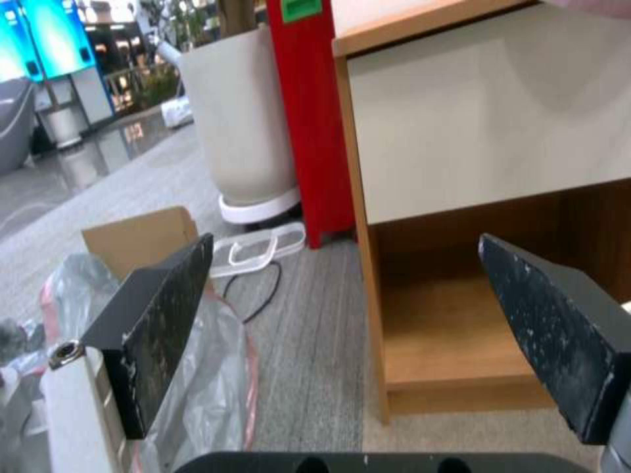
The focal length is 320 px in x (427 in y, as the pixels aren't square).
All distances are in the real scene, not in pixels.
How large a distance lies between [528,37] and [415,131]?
11.7 centimetres

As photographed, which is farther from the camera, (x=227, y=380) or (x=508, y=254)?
(x=227, y=380)

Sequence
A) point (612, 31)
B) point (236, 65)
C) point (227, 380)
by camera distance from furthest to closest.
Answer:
point (236, 65)
point (227, 380)
point (612, 31)

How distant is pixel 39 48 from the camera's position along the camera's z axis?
14.874 feet

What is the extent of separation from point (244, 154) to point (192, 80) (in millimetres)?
220

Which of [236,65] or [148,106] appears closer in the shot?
[236,65]

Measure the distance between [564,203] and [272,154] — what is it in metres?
0.759

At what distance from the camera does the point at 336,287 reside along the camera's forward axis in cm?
81.8

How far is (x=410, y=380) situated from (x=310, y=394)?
0.662 ft

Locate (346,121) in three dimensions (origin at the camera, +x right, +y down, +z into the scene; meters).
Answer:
(0.033, -0.095, 0.355)

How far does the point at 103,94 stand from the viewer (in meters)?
5.312

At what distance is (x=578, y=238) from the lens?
23.30 inches

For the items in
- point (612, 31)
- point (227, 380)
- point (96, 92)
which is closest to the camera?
point (612, 31)

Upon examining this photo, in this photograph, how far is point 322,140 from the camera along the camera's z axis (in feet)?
2.886

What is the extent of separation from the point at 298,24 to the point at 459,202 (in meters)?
0.593

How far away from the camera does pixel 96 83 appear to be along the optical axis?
5.199m

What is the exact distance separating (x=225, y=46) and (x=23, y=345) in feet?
2.480

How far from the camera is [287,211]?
116.6 centimetres

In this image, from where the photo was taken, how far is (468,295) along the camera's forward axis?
57.7cm

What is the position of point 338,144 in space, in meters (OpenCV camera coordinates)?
(0.062, -0.190, 0.883)

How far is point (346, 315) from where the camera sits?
0.735 metres

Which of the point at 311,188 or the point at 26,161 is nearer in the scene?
the point at 311,188

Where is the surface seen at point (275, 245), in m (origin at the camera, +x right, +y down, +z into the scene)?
(-0.128, 0.020, 1.015)
